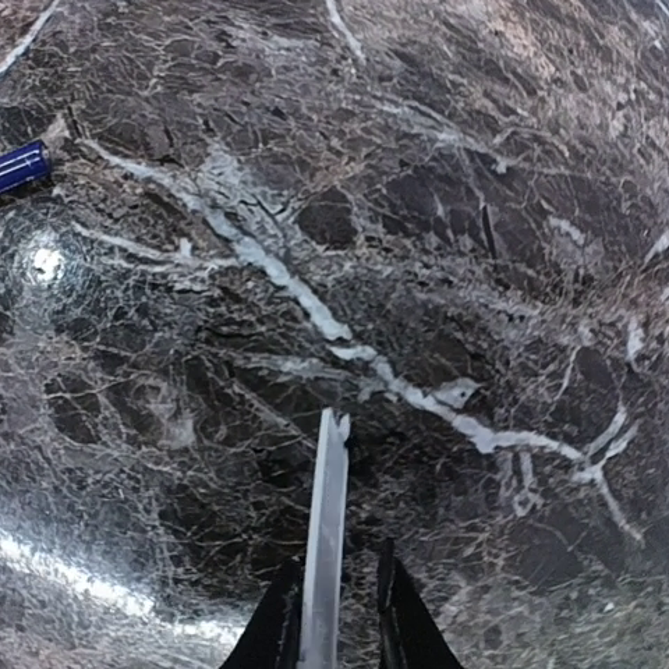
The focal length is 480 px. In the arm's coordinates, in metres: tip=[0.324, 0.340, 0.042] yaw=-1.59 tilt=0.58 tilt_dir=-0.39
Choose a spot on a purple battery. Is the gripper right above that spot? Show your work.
Purple battery: pixel (27, 163)
Where the gripper would land: (317, 538)
Error right in the image ≈ -0.080 m
Error up in the image ≈ 0.098 m
Image right, in the arm's axes = (cos(yaw), sin(yaw)) = (cos(-1.59), sin(-1.59)) = (-0.019, -1.000)
Image up, in the arm's axes = (-sin(yaw), cos(yaw)) = (1.000, -0.019)
Move = error right × image right + error up × image up = -0.080 × (-0.019, -1.000) + 0.098 × (1.000, -0.019) = (0.100, 0.078) m
Target = tip + move = (0.324, 0.340) + (0.100, 0.078) = (0.424, 0.418) m
Distance to move = √(0.100² + 0.078²) = 0.127 m
Lined up (within 0.02 m)? 0.127 ≥ 0.02, so no
